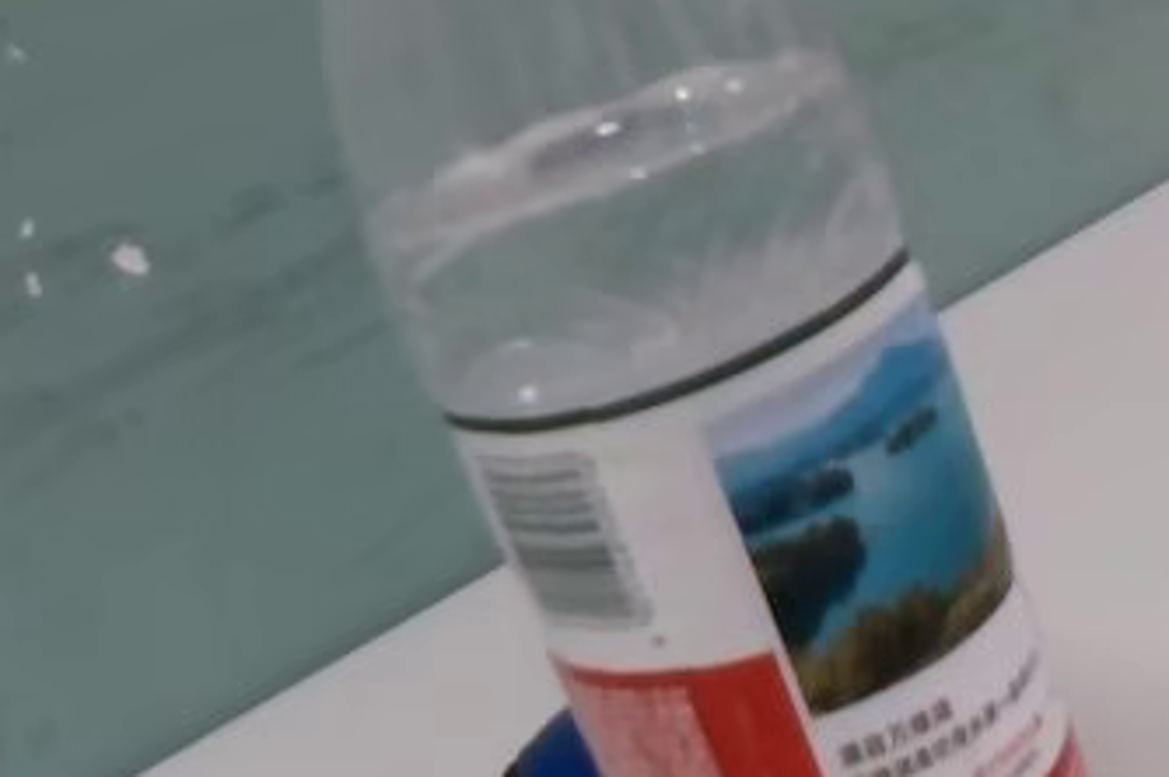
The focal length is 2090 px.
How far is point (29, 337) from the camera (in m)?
0.533
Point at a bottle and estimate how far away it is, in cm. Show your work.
Position in the image: (635, 236)
Edges: (486, 509), (938, 340)
Span in pixels = √((938 - 486)² + (509 - 340)²) = 483 px
Physical span ≈ 6.0 cm
Depth = focal length × physical span / span in pixels = 2090 × 6.0 / 483 = 26.0 cm
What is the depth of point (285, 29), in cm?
54.7
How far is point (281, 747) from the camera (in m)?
0.539
